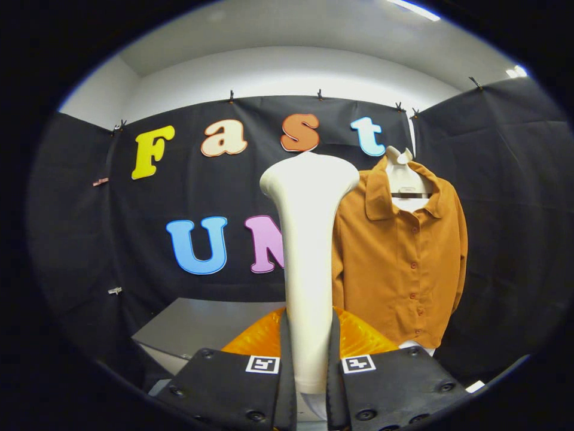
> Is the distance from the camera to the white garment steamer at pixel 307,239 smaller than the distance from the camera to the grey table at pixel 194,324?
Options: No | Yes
Yes
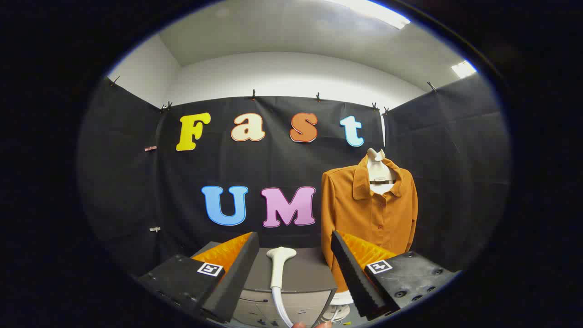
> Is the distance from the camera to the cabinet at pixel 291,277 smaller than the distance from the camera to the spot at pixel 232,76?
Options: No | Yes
Yes
